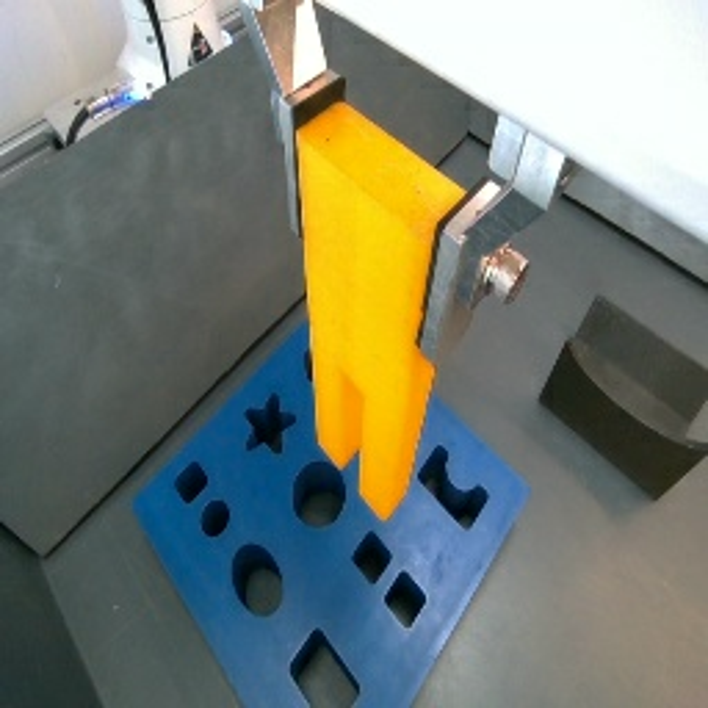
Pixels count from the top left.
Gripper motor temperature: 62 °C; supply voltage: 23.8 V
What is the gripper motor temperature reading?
62 °C

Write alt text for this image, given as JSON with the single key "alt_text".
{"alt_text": "Gripper holding a yellow-orange pronged block over a blue board with shaped cutouts"}

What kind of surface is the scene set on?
A flat, dark grey surface with upright grey panels around it.

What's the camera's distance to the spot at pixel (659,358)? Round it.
about 42 cm

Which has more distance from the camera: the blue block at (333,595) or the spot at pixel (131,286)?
the spot at pixel (131,286)

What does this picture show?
A robot gripper holds a yellow-orange two-pronged block above a blue board with variously shaped holes, with a dark block off to the side.

